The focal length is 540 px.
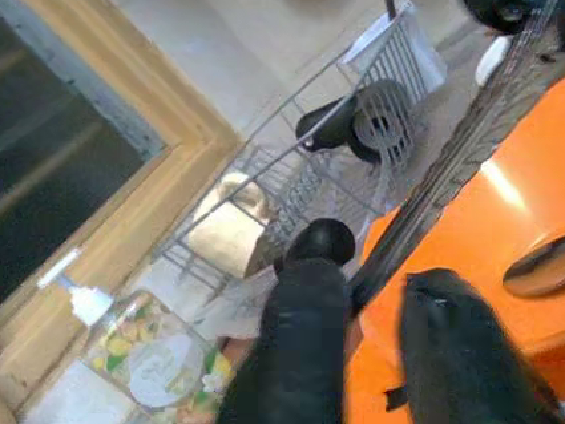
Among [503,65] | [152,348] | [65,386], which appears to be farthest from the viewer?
[65,386]

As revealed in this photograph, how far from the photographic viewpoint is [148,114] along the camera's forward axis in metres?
0.77

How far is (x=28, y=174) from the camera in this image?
0.66 meters

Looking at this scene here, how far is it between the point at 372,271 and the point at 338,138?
1.822 ft

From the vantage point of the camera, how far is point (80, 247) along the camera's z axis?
2.041ft

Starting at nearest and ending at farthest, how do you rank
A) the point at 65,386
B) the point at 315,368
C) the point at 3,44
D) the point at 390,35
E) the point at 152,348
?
the point at 315,368 < the point at 152,348 < the point at 65,386 < the point at 390,35 < the point at 3,44

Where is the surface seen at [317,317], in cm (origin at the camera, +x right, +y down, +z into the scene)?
(0.5, 1.5, 7.6)

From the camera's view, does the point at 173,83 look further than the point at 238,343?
Yes

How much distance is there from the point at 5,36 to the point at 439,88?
54.0cm

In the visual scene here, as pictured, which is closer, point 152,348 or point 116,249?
point 152,348

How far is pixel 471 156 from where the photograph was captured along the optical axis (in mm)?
87

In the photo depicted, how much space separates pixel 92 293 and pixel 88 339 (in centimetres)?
3.6

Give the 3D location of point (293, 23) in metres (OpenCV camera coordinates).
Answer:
(0.017, -0.286, 0.836)

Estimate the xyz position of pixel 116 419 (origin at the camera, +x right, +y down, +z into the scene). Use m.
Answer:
(-0.157, 0.197, 0.506)

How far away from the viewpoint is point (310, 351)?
6.8 centimetres

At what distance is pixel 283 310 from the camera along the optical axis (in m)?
0.08

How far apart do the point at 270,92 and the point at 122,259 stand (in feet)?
1.27

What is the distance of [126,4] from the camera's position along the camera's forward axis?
75.8 centimetres

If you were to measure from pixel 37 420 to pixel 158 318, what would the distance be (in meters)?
0.15

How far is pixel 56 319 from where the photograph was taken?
20.62 inches

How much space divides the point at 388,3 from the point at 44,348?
0.48 meters

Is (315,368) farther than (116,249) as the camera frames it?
No

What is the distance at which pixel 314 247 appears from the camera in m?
0.42
